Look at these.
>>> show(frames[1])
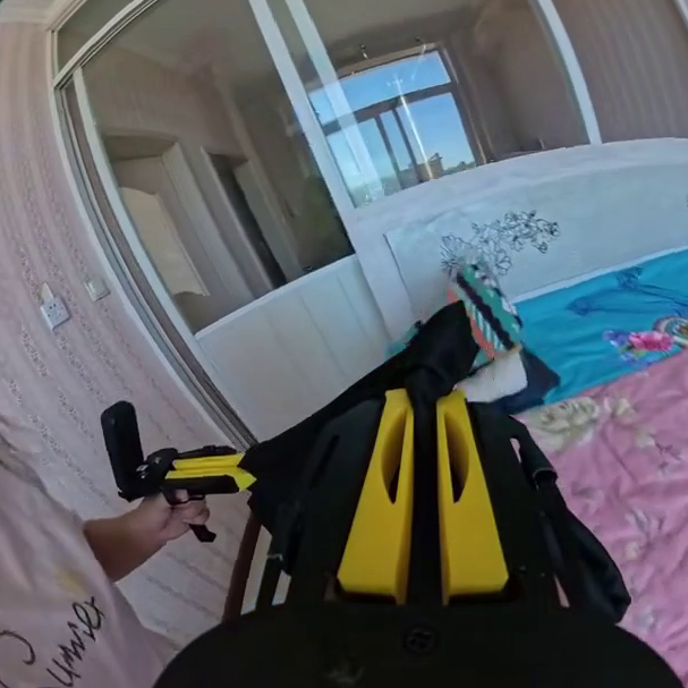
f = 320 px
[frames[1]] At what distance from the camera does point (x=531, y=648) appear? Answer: roughly 2.9 centimetres
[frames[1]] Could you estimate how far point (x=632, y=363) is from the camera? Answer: roughly 62.7 centimetres
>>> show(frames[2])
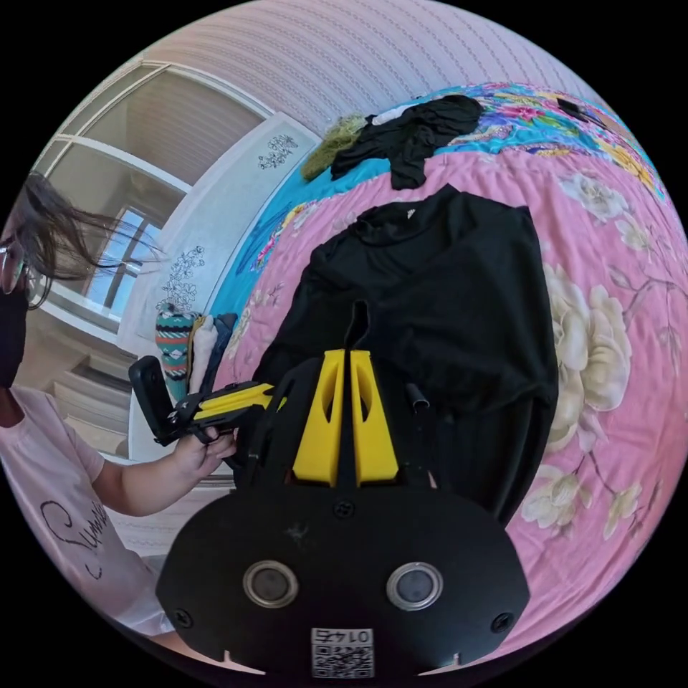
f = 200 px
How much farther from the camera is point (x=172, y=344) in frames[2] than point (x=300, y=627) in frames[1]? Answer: 53.7 centimetres
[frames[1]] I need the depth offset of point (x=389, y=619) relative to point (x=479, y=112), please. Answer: roughly -99.9 centimetres
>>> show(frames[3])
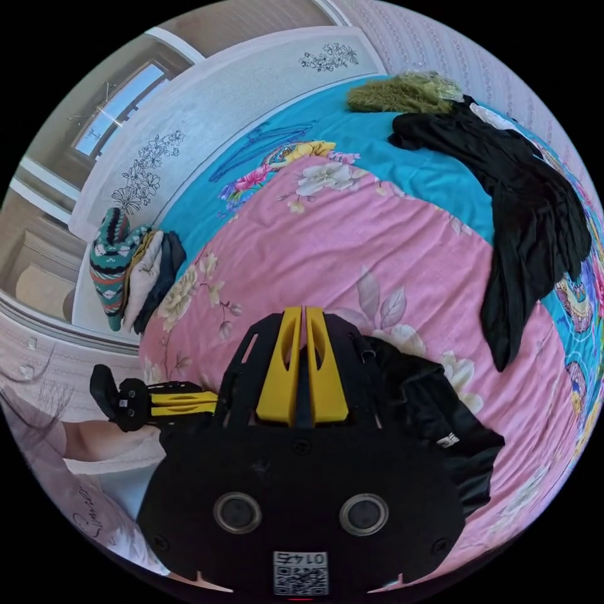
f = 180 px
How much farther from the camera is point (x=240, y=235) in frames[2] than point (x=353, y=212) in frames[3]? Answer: 80.0 centimetres
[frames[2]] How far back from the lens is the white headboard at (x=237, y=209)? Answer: roughly 100.3 centimetres
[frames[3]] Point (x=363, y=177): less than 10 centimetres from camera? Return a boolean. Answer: false
